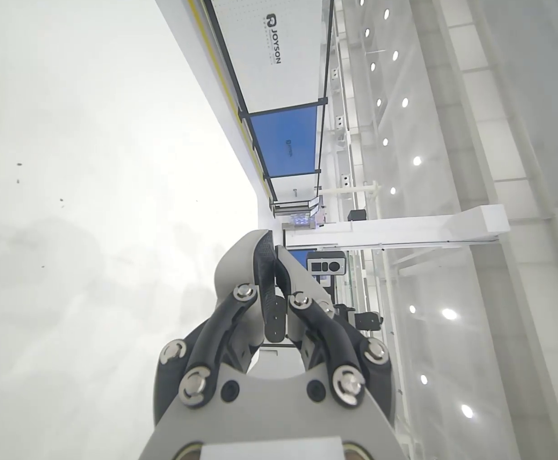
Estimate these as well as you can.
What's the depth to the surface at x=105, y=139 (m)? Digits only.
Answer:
0.193
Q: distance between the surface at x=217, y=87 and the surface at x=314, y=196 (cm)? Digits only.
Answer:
234.2
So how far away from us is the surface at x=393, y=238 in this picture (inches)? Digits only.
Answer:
121.9
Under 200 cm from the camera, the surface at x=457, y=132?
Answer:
No.
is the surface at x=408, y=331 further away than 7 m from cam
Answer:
No.
